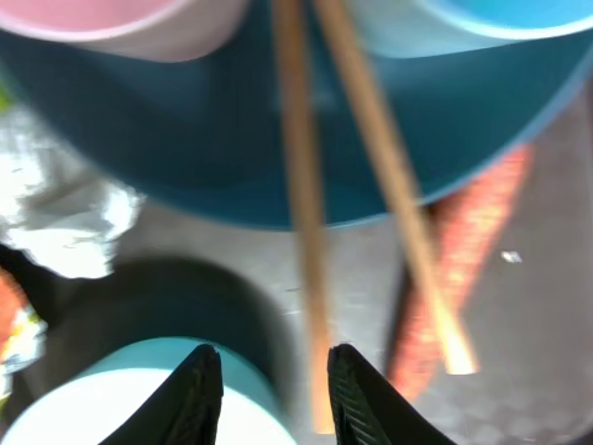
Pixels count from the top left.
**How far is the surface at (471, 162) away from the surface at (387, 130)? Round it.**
3 centimeters.

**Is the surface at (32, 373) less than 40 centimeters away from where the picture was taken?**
Yes.

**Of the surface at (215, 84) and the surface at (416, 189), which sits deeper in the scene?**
The surface at (215, 84).

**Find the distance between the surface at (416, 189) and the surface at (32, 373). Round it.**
19 centimeters.

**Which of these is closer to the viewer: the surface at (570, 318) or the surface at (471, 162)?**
The surface at (471, 162).

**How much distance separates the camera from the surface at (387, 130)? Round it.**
12 centimeters.

